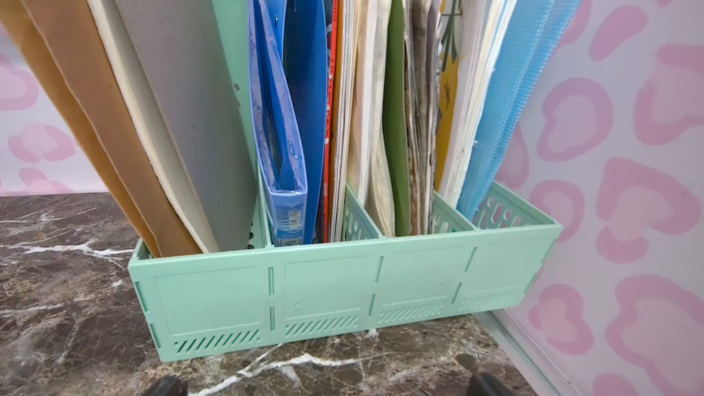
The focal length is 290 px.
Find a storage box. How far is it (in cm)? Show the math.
Location: (227, 301)
Opposite edges: (136, 290), (557, 223)
Apparent span = √((557 − 136)² + (290 − 223)²) = 426 px
True span ≈ 31.8 cm
Distance = focal length × true span / apparent span = 290 × 31.8 / 426 = 21.6 cm
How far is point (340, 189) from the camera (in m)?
0.258
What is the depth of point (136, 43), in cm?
16.8
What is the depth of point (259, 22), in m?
0.208
